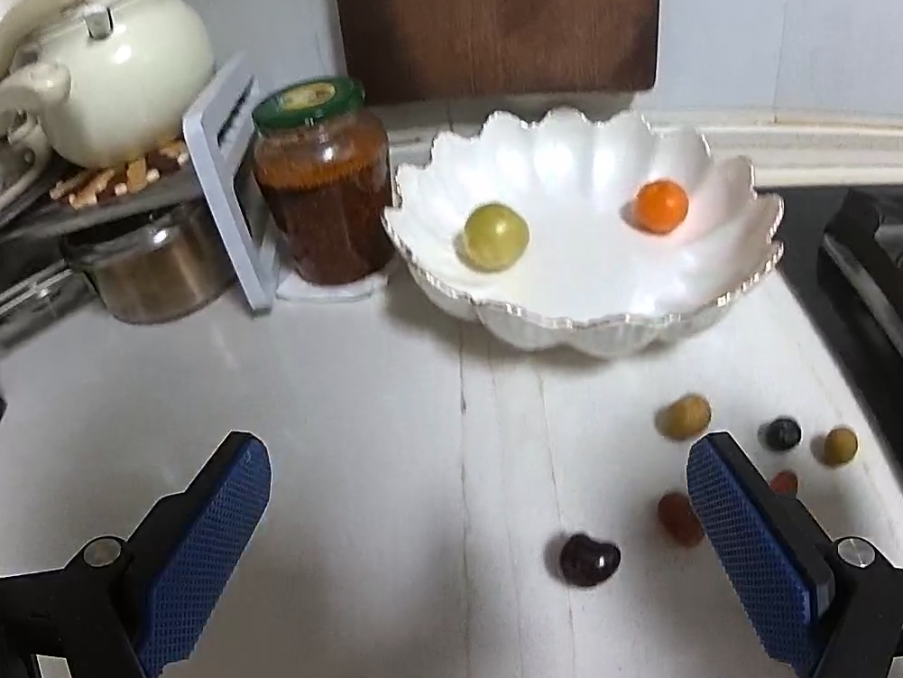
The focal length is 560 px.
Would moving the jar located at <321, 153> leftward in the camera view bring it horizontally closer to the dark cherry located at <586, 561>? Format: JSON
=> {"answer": "no"}
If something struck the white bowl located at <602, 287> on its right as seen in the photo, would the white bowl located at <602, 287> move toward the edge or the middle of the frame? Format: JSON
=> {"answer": "the middle"}
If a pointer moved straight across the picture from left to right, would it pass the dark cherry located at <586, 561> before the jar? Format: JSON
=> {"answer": "no"}
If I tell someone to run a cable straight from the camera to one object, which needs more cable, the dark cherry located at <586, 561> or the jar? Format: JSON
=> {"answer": "the jar"}
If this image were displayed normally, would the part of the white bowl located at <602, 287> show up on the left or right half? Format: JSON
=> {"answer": "right"}
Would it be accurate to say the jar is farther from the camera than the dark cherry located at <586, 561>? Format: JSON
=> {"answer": "yes"}
